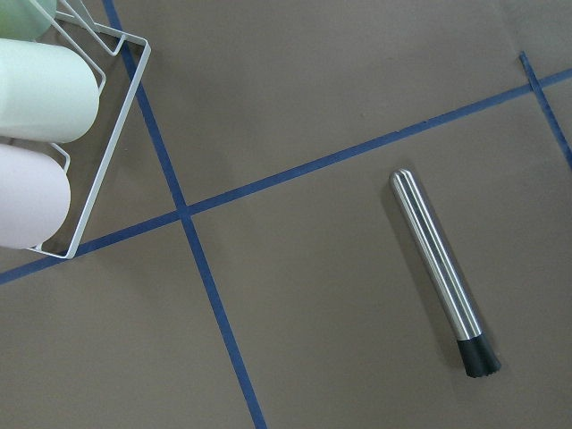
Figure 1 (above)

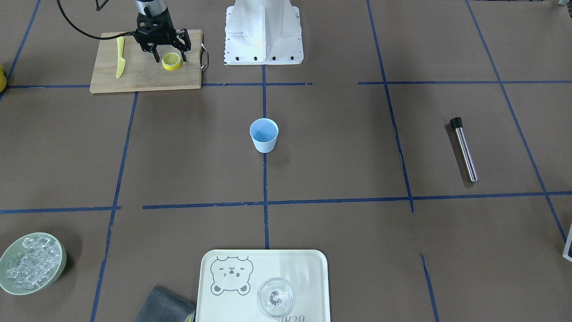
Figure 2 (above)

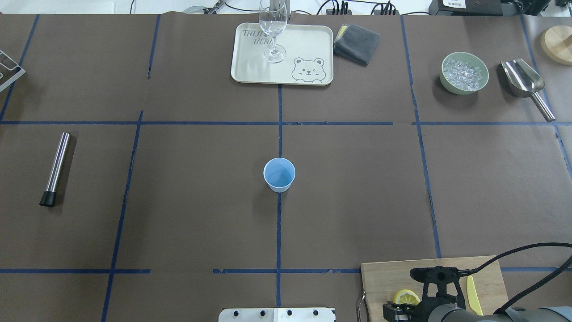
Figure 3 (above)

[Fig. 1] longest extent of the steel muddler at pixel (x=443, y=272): 21 centimetres
